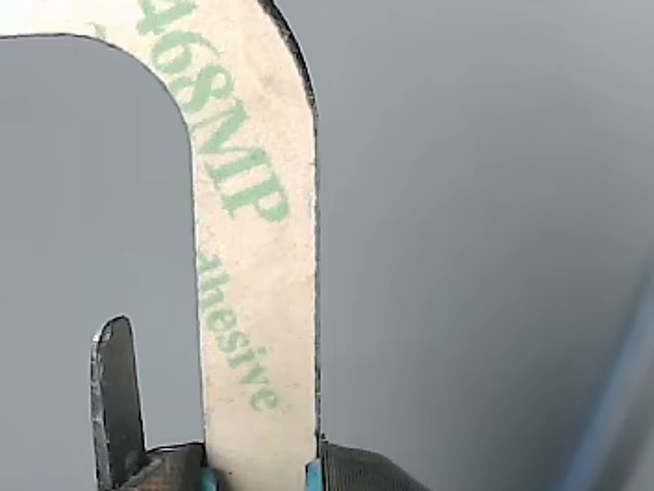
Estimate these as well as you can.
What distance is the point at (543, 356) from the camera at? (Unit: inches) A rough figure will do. About 8 in from the camera.
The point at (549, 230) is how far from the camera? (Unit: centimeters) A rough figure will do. 19 cm from the camera.
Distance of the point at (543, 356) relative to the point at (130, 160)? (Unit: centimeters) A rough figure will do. They're about 7 cm apart.
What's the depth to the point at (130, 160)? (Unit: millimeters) It's about 207 mm away.
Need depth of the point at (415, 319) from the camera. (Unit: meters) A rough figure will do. 0.20 m from the camera.
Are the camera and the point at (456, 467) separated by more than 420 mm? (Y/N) N
